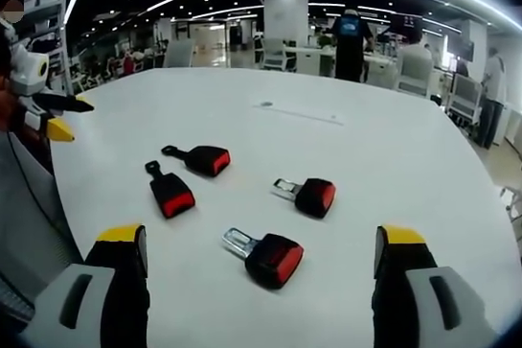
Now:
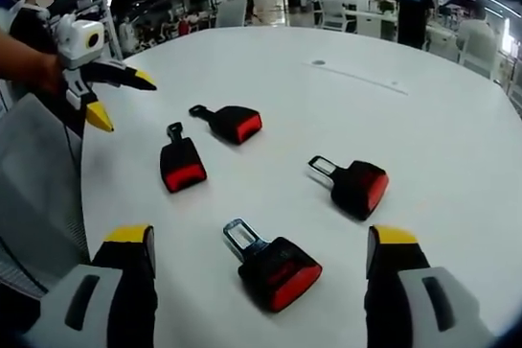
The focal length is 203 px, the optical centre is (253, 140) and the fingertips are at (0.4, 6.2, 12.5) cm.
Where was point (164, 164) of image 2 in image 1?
[158, 195]
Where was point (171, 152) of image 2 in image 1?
[159, 186]
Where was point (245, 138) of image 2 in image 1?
[219, 171]
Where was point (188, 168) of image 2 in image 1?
[180, 196]
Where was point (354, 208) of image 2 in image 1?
[314, 210]
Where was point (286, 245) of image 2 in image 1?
[276, 238]
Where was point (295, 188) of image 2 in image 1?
[265, 203]
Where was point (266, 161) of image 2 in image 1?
[239, 187]
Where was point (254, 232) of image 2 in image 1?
[247, 235]
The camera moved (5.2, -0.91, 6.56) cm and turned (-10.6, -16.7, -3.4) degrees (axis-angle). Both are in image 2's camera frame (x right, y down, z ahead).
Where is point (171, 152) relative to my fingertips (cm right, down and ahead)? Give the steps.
Same point in image 1: (159, 186)
Lens distortion: too large to triangulate
Depth by eye ≈ 25.0 cm
Right of the camera ≈ -10.6 cm
Down from the camera ≈ 1.7 cm
From the fingertips = (right, down, depth) − fingertips = (-10.6, 1.7, 25.0) − (0.4, 6.2, 12.5) = (-11.0, -4.5, 12.5) cm
Would closing now pinch that exact spot? no
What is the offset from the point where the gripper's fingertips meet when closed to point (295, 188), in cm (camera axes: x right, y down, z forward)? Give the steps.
Same point in image 1: (265, 203)
Lens distortion: small
Corrected for the turn = (265, 203) rotated by (10.6, 16.7, 3.4) degrees = (323, 168)
Disparity in x = 323 − 295 = 28 px
Pixels from centre = 323 − 253 = 70 px
Depth = (focal length × move right − pixels from centre × move ahead) / disparity = (203 × 5.2 − 70 × 6.56) / 28 = (1055.6 − 459.2) / 28 = 596.4 / 28 = 21.3 cm
Right of the camera ≈ 4.6 cm
Down from the camera ≈ 5.3 cm
From the fingertips = (right, down, depth) − fingertips = (4.6, 5.3, 21.3) − (0.4, 6.2, 12.5) = (4.2, -0.9, 8.8) cm
Would closing now pinch that exact spot? no
